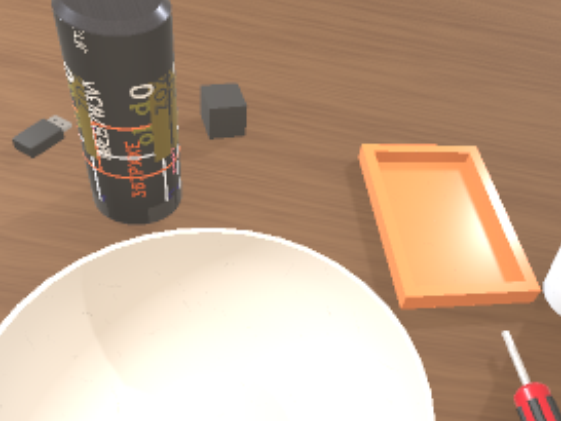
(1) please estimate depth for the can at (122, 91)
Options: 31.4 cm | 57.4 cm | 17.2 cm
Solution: 31.4 cm
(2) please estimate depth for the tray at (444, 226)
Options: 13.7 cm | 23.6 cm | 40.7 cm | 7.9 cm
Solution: 40.7 cm
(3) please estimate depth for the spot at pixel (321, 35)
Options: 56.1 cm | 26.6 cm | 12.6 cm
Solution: 56.1 cm
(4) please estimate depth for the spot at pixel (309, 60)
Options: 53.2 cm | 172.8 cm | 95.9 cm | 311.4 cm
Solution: 53.2 cm
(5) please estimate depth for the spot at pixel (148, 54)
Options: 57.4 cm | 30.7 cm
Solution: 30.7 cm
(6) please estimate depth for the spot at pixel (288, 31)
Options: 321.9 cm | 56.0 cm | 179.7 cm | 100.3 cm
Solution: 56.0 cm
